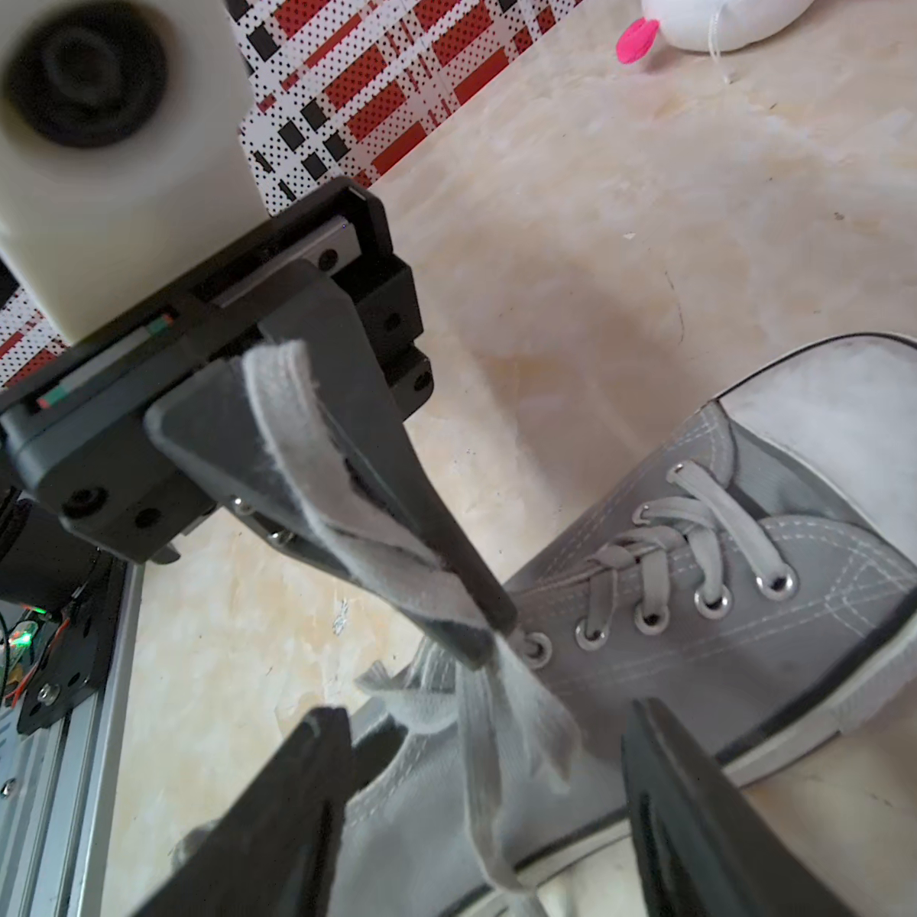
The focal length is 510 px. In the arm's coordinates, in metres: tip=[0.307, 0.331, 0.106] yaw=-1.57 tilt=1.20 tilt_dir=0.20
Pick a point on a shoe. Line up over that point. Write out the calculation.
Shoe: at (756, 590)
Spot straight below the gripper: (615, 811)
Error right in the picture ≈ 0.055 m
Error up in the picture ≈ 0.039 m
Picture right, in the arm's axes = (cos(yaw), sin(yaw)) = (cos(-1.57), sin(-1.57)) = (0.001, -1.000)
Picture up, in the arm's axes = (-sin(yaw), cos(yaw)) = (1.000, 0.001)
Move = error right × picture right + error up × picture up = 0.055 × (0.001, -1.000) + 0.039 × (1.000, 0.001) = (0.039, -0.055) m
New position = tip + move = (0.307, 0.331) + (0.039, -0.055) = (0.346, 0.276) m
Length of the move = √(0.039² + (-0.055)²) = 0.067 m
Lined up to begin with (within 0.02 m)? 0.067 ≥ 0.02, so no
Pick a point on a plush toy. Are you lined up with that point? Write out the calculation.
Plush toy: at (741, 30)
Spot straight below the gripper: (615, 811)
Error right in the picture ≈ 0.144 m
Error up in the picture ≈ 0.349 m
Picture right, in the arm's axes = (cos(yaw), sin(yaw)) = (cos(-1.57), sin(-1.57)) = (0.001, -1.000)
Picture up, in the arm's axes = (-sin(yaw), cos(yaw)) = (1.000, 0.001)
Move = error right × picture right + error up × picture up = 0.144 × (0.001, -1.000) + 0.349 × (1.000, 0.001) = (0.349, -0.144) m
New position = tip + move = (0.307, 0.331) + (0.349, -0.144) = (0.656, 0.187) m
Length of the move = √(0.349² + (-0.144)²) = 0.378 m
Lined up (within 0.02 m)? 0.378 ≥ 0.02, so no
